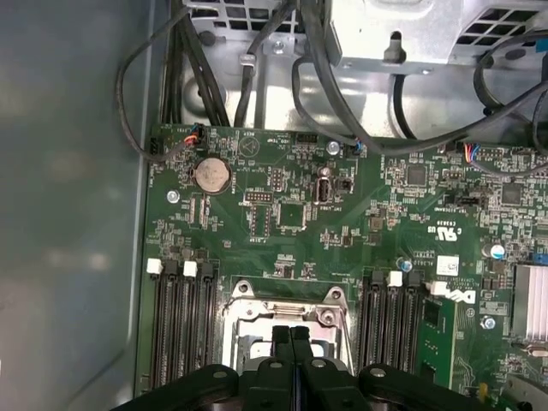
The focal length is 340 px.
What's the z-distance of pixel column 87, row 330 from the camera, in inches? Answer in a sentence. The estimated depth of pixel column 87, row 330 from the camera is 6.1 inches.
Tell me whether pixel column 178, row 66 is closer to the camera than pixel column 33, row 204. No.
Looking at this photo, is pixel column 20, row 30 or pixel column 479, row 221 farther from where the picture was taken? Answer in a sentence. In this photo, of pixel column 20, row 30 and pixel column 479, row 221, the more distant one is pixel column 479, row 221.
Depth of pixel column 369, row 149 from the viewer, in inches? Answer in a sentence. Looking through the camera, pixel column 369, row 149 is about 8.1 inches away.
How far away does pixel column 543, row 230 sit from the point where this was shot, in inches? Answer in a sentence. In this image, the depth of pixel column 543, row 230 is roughly 8.0 inches.
